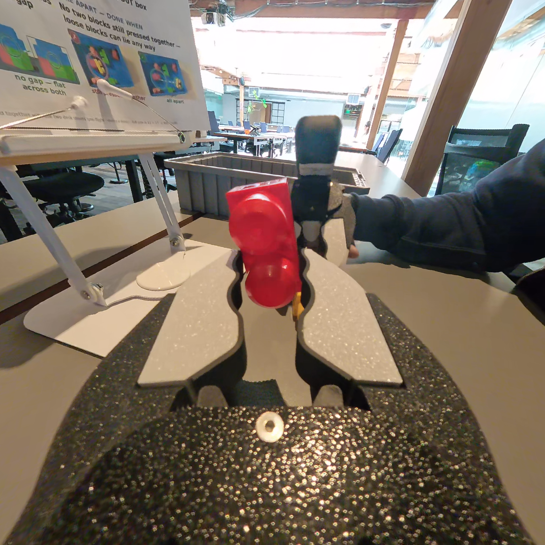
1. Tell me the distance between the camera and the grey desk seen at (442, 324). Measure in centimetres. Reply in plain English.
Along the camera's viewing axis, the grey desk seen at (442, 324) is 27.0 cm out.
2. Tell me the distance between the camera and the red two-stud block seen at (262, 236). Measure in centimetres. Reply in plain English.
Along the camera's viewing axis, the red two-stud block seen at (262, 236) is 10.1 cm out.
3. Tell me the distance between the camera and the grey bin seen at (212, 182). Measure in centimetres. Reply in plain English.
Along the camera's viewing axis, the grey bin seen at (212, 182) is 48.1 cm out.
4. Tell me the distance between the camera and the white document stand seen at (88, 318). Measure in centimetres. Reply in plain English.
Along the camera's viewing axis, the white document stand seen at (88, 318) is 22.6 cm out.
